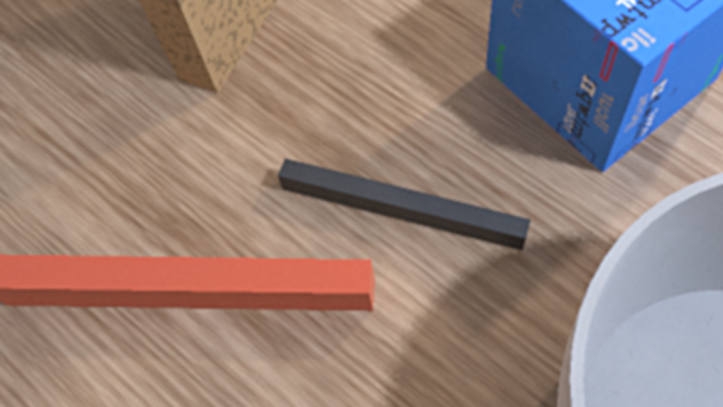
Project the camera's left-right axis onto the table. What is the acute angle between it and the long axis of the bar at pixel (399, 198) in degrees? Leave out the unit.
18

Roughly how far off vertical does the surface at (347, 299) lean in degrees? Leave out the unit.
2

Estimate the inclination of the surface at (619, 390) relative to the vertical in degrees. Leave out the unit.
90

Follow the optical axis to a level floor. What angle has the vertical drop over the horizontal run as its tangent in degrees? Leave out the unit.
61

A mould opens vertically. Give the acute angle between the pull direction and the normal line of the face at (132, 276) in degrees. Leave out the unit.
0

